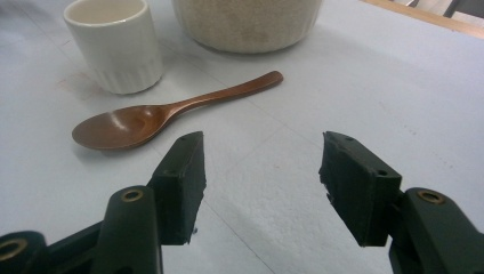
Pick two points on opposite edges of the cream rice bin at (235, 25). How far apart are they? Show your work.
Physical span: about 14.2 cm
Edges: (182, 26), (312, 26)
Span in pixels = 312 - 182 = 130 px
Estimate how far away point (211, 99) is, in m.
0.22
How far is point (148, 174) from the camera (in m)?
0.18
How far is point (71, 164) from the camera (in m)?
0.18
